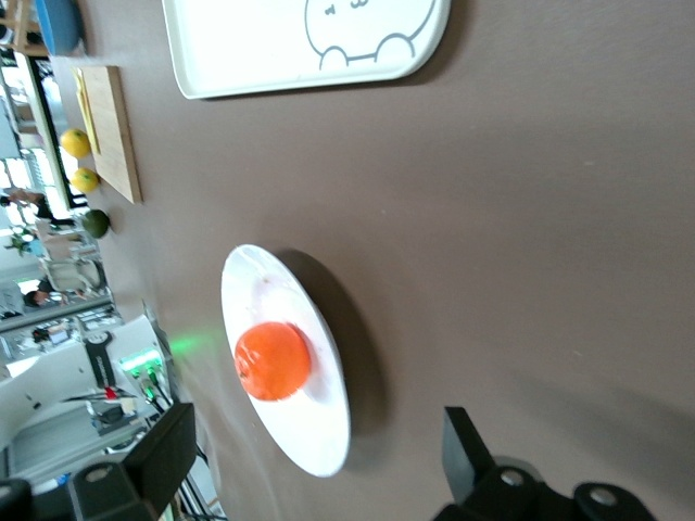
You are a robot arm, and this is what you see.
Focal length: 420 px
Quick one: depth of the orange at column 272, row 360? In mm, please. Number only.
376
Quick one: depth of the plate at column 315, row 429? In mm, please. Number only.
403
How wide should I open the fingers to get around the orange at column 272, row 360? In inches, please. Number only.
2.7
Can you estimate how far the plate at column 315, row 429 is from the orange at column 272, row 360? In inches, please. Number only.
3.4
